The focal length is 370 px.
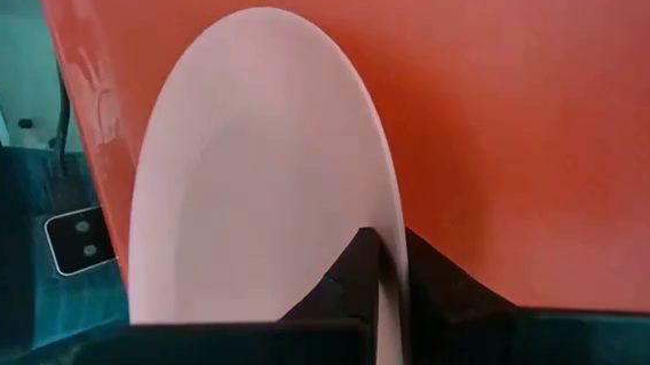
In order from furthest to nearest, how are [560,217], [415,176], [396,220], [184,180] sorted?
[184,180], [415,176], [560,217], [396,220]

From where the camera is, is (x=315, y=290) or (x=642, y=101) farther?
(x=642, y=101)

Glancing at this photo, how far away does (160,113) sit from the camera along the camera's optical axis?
0.610ft

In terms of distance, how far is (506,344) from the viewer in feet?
0.128

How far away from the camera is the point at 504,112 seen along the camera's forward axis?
0.125 m

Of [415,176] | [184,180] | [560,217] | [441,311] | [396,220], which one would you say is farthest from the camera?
[184,180]

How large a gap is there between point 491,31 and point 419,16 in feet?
0.086

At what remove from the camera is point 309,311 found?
6.1 cm

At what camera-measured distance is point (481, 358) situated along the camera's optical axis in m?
0.045

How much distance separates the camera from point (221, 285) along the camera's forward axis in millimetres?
185

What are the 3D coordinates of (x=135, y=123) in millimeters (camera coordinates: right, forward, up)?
(-118, 238, 37)

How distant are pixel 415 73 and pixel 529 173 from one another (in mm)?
54

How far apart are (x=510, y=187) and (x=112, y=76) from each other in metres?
0.239

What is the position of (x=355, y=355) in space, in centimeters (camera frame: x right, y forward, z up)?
(0.3, 3.6, -1.7)

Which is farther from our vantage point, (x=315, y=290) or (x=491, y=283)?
(x=491, y=283)

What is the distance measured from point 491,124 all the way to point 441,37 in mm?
36

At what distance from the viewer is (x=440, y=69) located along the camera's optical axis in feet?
0.436

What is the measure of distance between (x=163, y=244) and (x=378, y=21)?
15.5cm

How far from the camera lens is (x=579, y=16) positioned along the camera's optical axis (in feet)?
0.350

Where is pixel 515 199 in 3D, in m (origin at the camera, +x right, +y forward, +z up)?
(0.069, 0.129, -0.006)

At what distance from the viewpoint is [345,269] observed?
77 millimetres

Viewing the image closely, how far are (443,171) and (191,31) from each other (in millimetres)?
145

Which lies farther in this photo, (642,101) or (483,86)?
(483,86)
